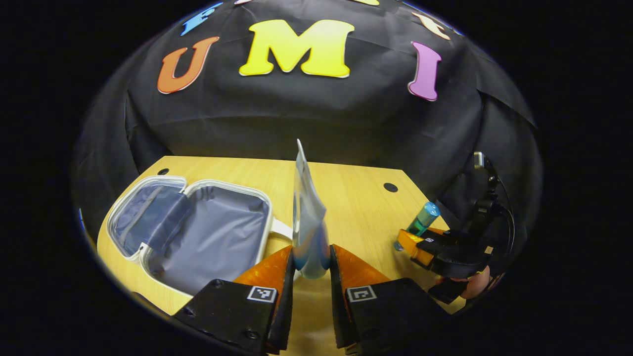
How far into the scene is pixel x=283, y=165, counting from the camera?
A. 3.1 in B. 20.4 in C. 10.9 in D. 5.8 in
B
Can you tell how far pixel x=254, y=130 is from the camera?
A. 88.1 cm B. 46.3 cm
B
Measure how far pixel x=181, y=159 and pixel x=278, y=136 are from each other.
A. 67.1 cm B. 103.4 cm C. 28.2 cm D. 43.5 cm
D
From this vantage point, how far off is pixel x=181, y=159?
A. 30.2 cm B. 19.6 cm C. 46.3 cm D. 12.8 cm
C
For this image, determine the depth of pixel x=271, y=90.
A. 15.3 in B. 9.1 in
A
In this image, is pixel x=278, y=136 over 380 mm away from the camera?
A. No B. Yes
B
